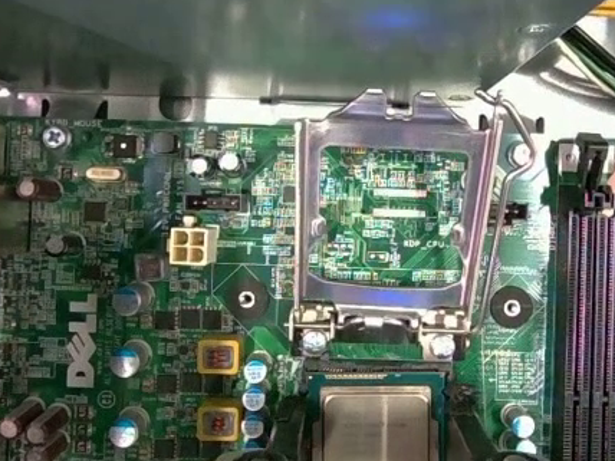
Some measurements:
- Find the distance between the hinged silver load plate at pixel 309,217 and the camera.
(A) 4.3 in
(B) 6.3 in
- B
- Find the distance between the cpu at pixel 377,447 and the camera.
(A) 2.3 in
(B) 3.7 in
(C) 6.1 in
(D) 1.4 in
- C
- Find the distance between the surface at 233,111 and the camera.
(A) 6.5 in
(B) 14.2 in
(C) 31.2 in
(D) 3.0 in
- A
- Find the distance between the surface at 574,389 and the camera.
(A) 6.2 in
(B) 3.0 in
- A
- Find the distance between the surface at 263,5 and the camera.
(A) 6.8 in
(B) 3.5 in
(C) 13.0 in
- B
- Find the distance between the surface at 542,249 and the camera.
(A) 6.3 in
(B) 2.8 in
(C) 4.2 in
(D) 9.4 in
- A
